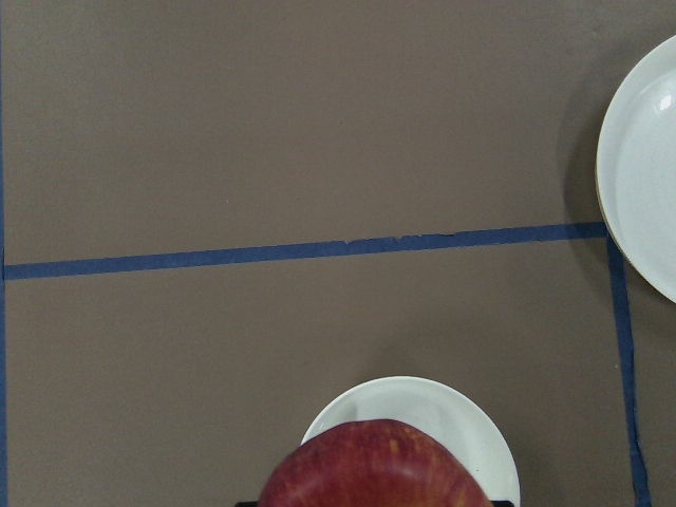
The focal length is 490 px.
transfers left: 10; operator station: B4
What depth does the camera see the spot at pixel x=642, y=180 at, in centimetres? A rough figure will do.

About 30 centimetres

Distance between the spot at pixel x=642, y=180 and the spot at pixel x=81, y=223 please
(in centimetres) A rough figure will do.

About 37 centimetres

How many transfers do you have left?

10 transfers

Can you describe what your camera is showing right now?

I'm looking down at a brown surface marked with strips of blue tape. A round, dark red object that looks like an apple is at the bottom of the view, in front of a small white dish. Part of another white dish is visible at the right edge.

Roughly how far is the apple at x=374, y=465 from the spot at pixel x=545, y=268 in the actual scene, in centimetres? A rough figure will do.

About 18 centimetres

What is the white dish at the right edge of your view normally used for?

It is normally used for holding or serving food.

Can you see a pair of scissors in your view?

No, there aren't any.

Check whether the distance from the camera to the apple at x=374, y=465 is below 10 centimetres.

No

